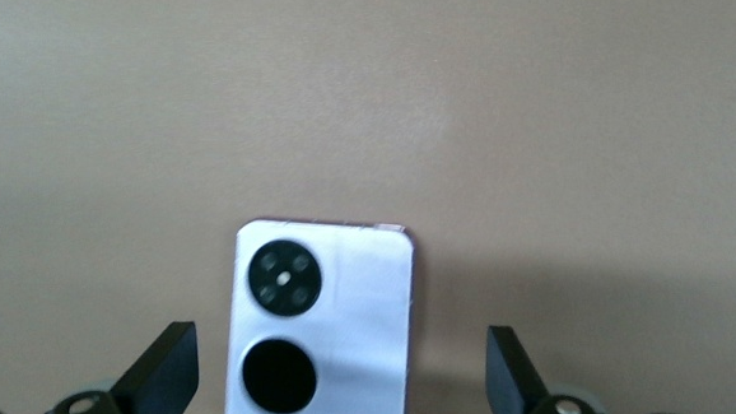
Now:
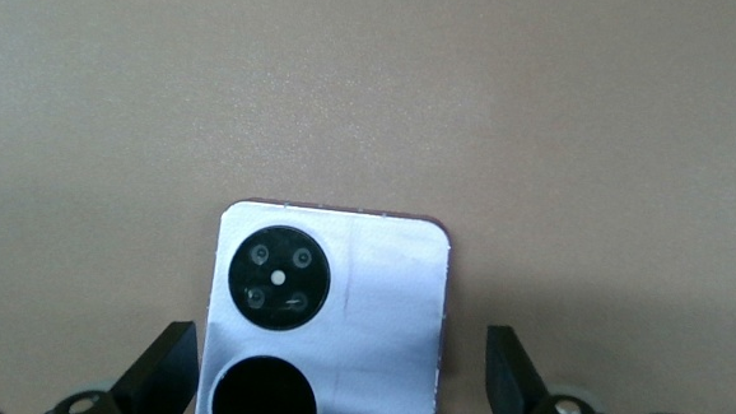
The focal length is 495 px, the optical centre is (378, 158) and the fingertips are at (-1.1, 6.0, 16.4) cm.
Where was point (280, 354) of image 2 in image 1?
[288, 335]
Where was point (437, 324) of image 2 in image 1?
[405, 309]
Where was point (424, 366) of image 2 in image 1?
[397, 341]
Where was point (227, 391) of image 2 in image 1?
[251, 363]
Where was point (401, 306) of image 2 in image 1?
[377, 296]
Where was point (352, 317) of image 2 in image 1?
[340, 306]
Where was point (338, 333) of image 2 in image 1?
[330, 319]
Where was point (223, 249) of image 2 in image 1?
[241, 258]
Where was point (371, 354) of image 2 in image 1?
[356, 333]
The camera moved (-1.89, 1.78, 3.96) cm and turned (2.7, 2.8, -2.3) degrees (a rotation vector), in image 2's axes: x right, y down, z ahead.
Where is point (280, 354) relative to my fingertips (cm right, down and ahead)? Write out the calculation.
Match in image 1: (288, 335)
Lens distortion: small
Without the rotation = (288, 335) rotated by (-2.7, -2.8, 2.3) degrees = (253, 359)
Disparity in x = 253 - 280 = -27 px
Pixels from centre = 253 - 378 = -125 px
Depth = (focal length * move right - pixels from centre * move ahead) / disparity = (495 * (-1.89) - (-125) * 3.96) / (-27) = (-935.55 - (-495)) / (-27) = -440.55 / (-27) = 16.3 cm
Right of the camera = (x - centre x) * depth / focal length = (280 - 378) * 16.3 / 495 = -3.2 cm
Down from the camera = (y - centre y) * depth / focal length = (354 - 158) * 16.3 / 495 = 6.5 cm
Offset = (right, down, depth) - fingertips = (-3.2, 6.5, 16.3) - (-1.1, 6.0, 16.4) = (-2.1, 0.5, -0.1) cm
Would the fingertips close on that exact spot? maybe
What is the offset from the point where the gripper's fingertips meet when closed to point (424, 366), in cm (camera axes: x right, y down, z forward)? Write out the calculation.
Match in image 1: (397, 341)
Lens distortion: small
Without the rotation = (397, 341) rotated by (-2.7, -2.8, 2.3) degrees = (365, 368)
Disparity in x = 365 - 424 = -59 px
Pixels from centre = 365 - 378 = -13 px
Depth = (focal length * move right - pixels from centre * move ahead) / disparity = (495 * (-1.89) - (-13) * 3.96) / (-59) = (-935.55 - (-51.48)) / (-59) = -884.07 / (-59) = 15.0 cm
Right of the camera = (x - centre x) * depth / focal length = (424 - 378) * 15.0 / 495 = 1.4 cm
Down from the camera = (y - centre y) * depth / focal length = (366 - 158) * 15.0 / 495 = 6.3 cm
Offset = (right, down, depth) - fingertips = (1.4, 6.3, 15.0) - (-1.1, 6.0, 16.4) = (2.5, 0.3, -1.4) cm
Would the fingertips close on that exact spot? maybe
